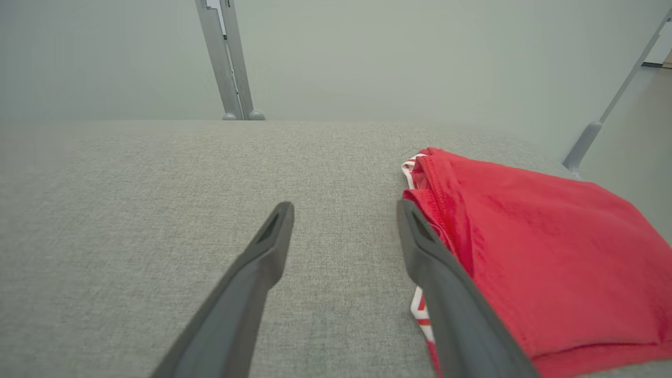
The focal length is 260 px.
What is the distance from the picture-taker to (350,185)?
24.1cm

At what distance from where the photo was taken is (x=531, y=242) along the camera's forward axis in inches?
6.60

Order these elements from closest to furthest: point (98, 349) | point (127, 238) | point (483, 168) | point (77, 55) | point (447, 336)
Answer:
point (447, 336), point (98, 349), point (127, 238), point (483, 168), point (77, 55)

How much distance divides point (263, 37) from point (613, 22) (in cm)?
77.8

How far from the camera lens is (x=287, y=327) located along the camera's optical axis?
14.5cm

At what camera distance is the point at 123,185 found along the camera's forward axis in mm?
228

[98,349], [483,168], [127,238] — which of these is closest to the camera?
[98,349]

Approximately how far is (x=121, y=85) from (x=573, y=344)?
2.827 feet

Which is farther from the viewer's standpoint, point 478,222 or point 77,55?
point 77,55

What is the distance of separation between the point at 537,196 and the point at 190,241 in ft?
0.862

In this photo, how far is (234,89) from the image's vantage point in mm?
633

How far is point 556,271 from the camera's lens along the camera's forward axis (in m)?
0.154

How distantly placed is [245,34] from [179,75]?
0.614ft

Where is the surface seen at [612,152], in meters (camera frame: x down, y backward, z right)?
(-0.106, -0.728, 0.821)

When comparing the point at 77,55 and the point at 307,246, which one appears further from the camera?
the point at 77,55

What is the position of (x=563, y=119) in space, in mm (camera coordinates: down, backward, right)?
(-187, -682, 619)

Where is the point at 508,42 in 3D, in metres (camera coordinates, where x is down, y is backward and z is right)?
(-0.328, -0.566, 0.389)

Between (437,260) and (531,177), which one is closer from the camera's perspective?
(437,260)

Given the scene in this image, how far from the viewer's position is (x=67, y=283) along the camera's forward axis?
0.156 m

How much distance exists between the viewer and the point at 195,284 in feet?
0.527

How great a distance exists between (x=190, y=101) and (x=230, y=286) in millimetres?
704

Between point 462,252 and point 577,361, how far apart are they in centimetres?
8.1

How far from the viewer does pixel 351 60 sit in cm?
59.5
